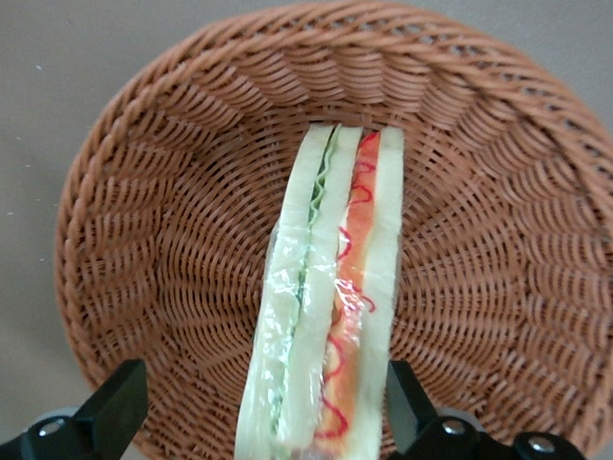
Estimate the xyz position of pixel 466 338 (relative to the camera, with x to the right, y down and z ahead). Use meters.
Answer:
(0.094, 0.064, 0.241)

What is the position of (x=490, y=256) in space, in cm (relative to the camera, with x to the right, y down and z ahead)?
(10.1, 1.5, 22.6)

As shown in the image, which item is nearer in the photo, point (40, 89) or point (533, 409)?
point (533, 409)

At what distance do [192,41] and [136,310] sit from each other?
0.164 metres

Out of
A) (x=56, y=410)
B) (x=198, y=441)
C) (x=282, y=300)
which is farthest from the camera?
(x=56, y=410)

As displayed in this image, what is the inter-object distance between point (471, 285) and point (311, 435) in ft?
0.438

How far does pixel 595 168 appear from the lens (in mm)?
165

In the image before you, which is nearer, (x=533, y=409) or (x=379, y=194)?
(x=379, y=194)

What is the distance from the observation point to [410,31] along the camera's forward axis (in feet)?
0.528

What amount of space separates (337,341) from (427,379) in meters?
0.132

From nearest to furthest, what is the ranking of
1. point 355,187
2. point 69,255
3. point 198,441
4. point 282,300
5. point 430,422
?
point 430,422 < point 282,300 < point 355,187 < point 69,255 < point 198,441

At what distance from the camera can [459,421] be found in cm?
10.4

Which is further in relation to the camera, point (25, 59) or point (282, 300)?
point (25, 59)

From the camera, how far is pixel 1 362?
0.314 meters

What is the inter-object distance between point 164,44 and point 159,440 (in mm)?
237

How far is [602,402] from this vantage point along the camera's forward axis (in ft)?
0.638

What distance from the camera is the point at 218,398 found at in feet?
0.905

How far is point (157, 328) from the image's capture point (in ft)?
0.865

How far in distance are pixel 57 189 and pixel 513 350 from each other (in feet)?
0.988

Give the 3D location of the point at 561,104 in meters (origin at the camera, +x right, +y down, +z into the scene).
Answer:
(0.098, -0.048, 0.159)

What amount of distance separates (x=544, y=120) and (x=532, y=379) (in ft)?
0.475

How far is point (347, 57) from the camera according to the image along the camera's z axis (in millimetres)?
177

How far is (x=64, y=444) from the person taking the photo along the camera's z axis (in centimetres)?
9.8
